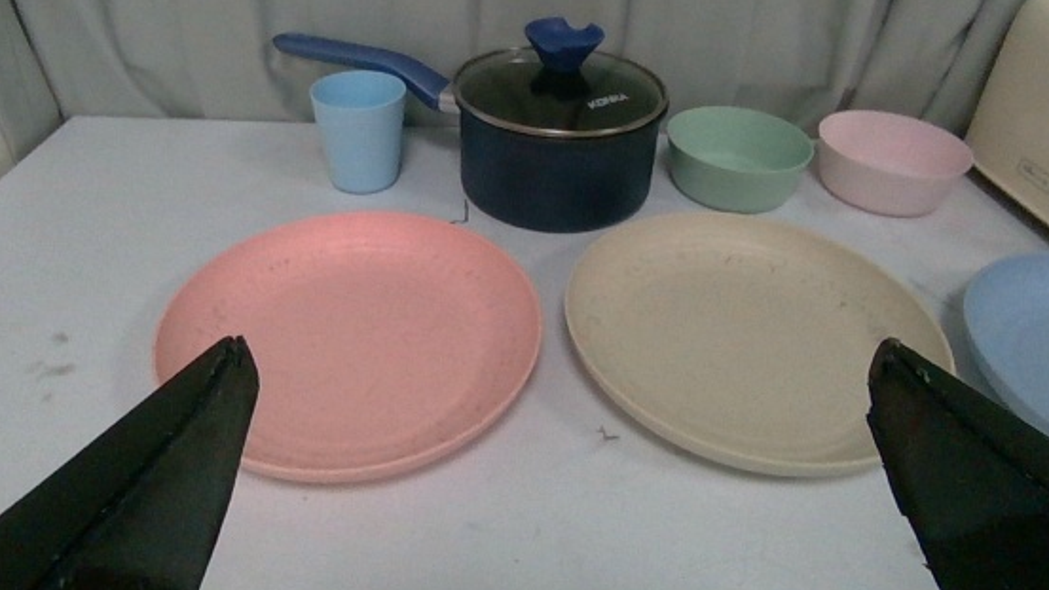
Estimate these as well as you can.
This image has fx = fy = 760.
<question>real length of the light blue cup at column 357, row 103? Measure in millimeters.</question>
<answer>102</answer>
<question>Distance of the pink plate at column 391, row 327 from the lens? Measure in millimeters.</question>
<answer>483</answer>
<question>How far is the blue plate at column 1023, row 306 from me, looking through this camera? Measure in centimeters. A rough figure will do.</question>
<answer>50</answer>
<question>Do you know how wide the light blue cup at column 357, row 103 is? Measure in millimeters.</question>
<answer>64</answer>
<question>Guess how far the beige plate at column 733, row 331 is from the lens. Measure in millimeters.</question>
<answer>476</answer>
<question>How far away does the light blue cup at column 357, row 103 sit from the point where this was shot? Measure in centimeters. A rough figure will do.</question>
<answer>64</answer>
